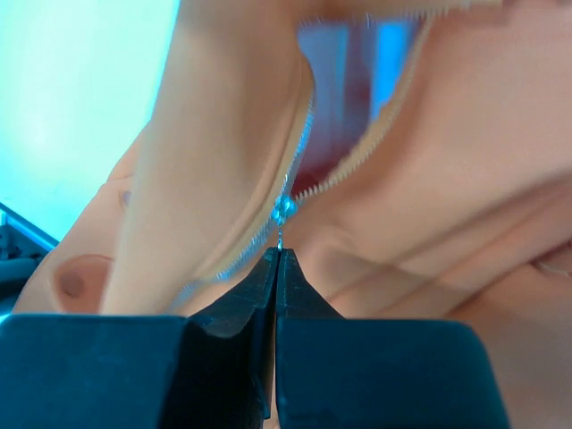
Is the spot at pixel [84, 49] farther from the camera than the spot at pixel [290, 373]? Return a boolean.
True
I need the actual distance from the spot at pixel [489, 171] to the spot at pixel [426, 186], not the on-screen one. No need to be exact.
3 centimeters.
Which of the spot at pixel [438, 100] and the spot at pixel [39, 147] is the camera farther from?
The spot at pixel [39, 147].
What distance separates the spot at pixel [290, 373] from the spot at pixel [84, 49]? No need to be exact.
44 centimeters.
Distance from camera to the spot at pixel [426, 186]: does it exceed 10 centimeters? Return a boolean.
True
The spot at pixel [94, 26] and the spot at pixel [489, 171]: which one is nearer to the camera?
The spot at pixel [489, 171].
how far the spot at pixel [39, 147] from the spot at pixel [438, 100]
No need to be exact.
45 centimeters.
